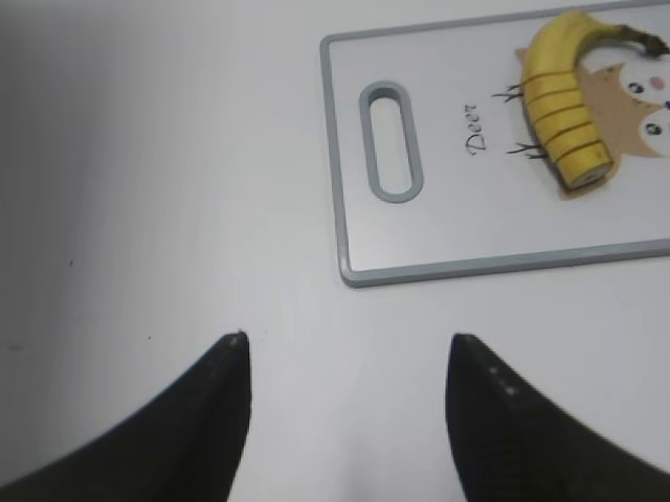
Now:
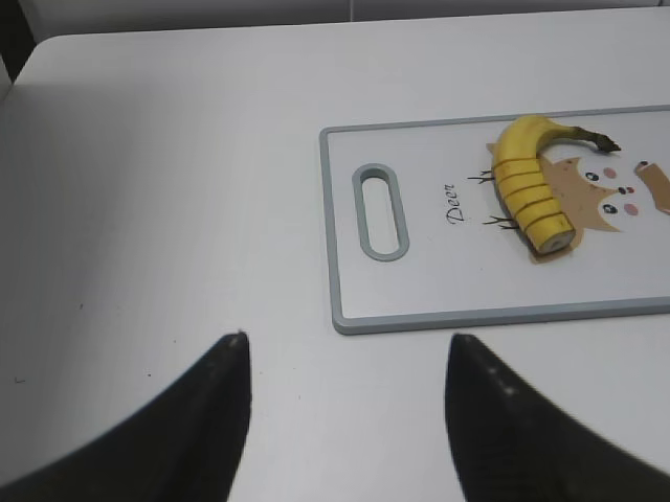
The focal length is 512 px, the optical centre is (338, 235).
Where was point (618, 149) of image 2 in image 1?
[667, 51]
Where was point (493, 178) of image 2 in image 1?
[521, 94]
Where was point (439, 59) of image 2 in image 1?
out of view
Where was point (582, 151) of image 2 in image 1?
[627, 55]
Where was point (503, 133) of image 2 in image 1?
[536, 37]
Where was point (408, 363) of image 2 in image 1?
[422, 317]
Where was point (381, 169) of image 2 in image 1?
[392, 88]
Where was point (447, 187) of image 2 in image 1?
[468, 108]
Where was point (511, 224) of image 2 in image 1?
[539, 152]
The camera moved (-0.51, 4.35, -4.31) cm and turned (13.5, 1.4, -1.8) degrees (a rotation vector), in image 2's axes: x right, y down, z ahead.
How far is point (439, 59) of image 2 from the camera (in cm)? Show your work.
Same point in image 1: out of view, so can't triangulate
Depth: about 58.8 cm
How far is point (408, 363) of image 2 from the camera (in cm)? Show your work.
Same point in image 1: (422, 317)
Lens distortion: small
Corrected for the turn = (422, 317) rotated by (-13.5, -1.4, 1.8) degrees = (410, 450)
Shift in y = 450 - 363 = 87 px
Pixels from centre = 450 - 235 = 215 px
Depth = (focal length * move down - pixels from centre * move ahead) / shift = (512 * 4.35 - 215 * (-4.31)) / 87 = (2227.2 - (-926.65)) / 87 = 3153.85 / 87 = 36.3 cm
